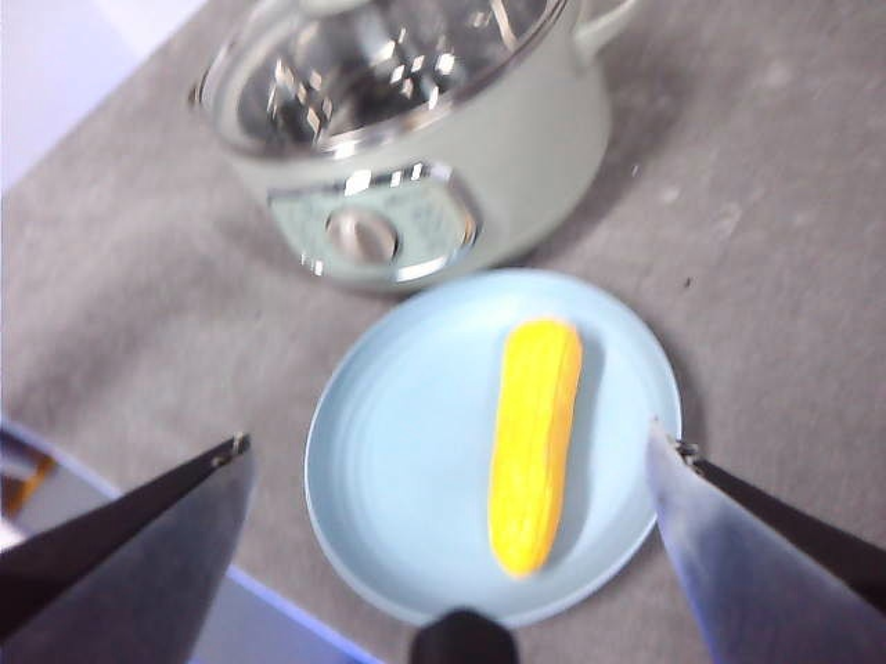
Q1. After mirroring the image left-to-right, which would appear higher, the lid or the yellow corn?
A. the lid
B. the yellow corn
A1. A

Q2. Would choosing the lid be an error if the request was for whichever of the lid and the yellow corn is further right in the image?
A. no
B. yes
A2. B

Q3. Which of the lid or the yellow corn survives longer if the picture is cropped upward from its bottom?
A. the yellow corn
B. the lid
A3. B

Q4. To widen the gap between the lid and the yellow corn by moving only the lid, should it be shoved right or left in the image?
A. left
B. right
A4. A

